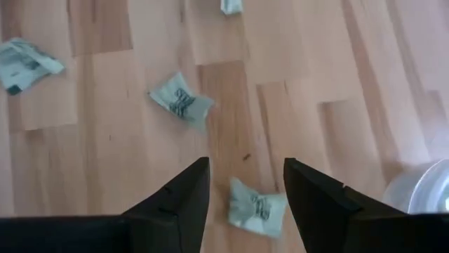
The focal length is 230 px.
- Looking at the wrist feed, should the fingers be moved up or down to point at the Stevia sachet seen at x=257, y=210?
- Down
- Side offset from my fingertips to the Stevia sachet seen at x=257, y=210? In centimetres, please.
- Right by 1.1 cm
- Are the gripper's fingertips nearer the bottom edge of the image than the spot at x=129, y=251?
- No
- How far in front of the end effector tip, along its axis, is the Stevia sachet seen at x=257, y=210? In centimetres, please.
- Approx. 3.7 cm
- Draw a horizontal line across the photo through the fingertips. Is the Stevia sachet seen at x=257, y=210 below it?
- Yes
